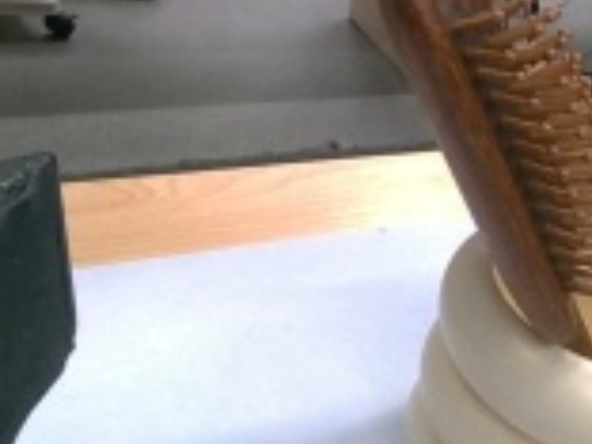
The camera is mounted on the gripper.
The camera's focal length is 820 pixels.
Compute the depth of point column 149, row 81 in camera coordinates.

~1781 mm

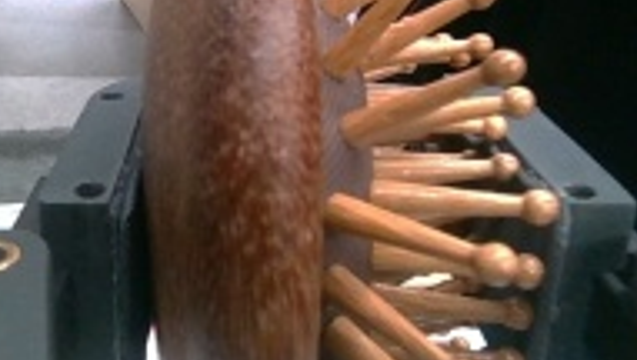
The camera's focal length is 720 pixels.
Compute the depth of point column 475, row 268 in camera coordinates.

~86 mm

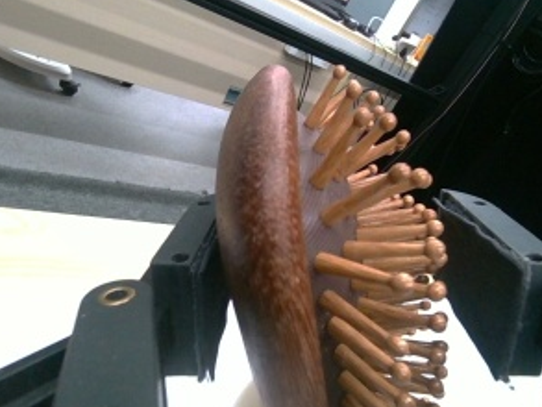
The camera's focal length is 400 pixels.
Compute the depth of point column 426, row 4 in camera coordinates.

~4029 mm

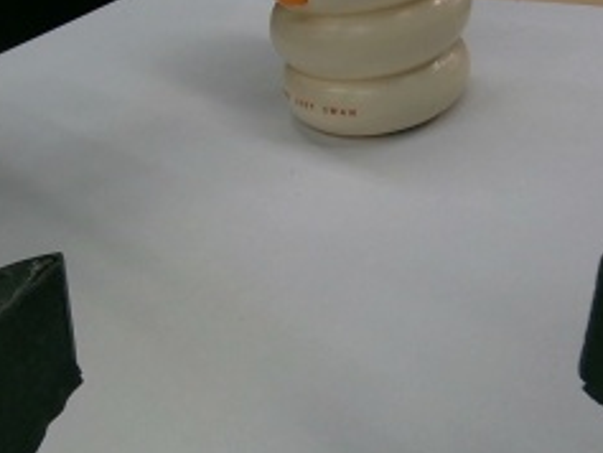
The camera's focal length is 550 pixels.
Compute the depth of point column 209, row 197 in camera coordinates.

~278 mm

